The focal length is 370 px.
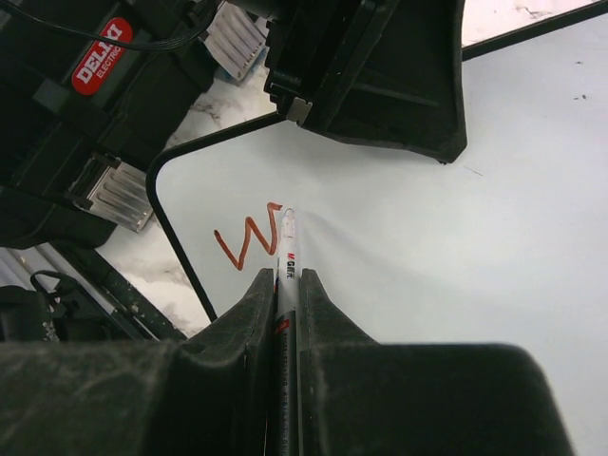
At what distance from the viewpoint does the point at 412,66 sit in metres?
0.142

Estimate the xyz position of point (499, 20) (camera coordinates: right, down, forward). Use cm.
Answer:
(20.4, -22.2, 39.0)

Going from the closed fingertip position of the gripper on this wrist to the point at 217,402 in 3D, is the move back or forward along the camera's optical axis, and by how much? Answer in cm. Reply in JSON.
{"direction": "back", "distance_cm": 11.2}

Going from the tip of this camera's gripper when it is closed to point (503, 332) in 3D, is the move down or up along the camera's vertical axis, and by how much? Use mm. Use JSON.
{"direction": "down", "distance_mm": 36}

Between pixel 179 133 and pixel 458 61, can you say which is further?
pixel 179 133

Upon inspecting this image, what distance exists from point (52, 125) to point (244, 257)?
25.6 cm

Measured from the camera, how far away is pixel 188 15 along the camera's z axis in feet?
1.239

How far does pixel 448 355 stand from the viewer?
3.5 centimetres

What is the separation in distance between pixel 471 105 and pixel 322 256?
103 mm

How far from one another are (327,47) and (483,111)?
0.092 metres

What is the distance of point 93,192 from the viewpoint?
386 mm

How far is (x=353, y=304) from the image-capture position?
20.6cm

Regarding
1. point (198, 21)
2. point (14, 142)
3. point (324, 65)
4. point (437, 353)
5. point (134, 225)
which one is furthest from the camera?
point (134, 225)

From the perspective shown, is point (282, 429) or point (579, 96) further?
point (579, 96)

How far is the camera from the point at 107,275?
1.517 feet

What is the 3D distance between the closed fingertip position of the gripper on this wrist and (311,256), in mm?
51

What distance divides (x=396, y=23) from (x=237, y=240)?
5.16 inches

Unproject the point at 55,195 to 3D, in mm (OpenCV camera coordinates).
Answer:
(-244, -34, 359)

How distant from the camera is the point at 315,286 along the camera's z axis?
12.1 centimetres

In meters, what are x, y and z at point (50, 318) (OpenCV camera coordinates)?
(-0.240, 0.083, 0.346)

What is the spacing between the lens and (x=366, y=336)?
3.26 inches

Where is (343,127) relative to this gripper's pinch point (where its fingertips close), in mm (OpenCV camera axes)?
(21, -61, 1)

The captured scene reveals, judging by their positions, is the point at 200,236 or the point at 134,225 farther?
the point at 134,225

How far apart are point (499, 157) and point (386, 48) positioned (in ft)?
0.276

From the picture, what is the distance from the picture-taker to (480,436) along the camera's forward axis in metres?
0.030

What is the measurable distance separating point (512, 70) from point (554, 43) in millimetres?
19

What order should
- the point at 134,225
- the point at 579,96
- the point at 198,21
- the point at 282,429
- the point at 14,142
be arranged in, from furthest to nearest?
the point at 134,225 → the point at 198,21 → the point at 14,142 → the point at 579,96 → the point at 282,429
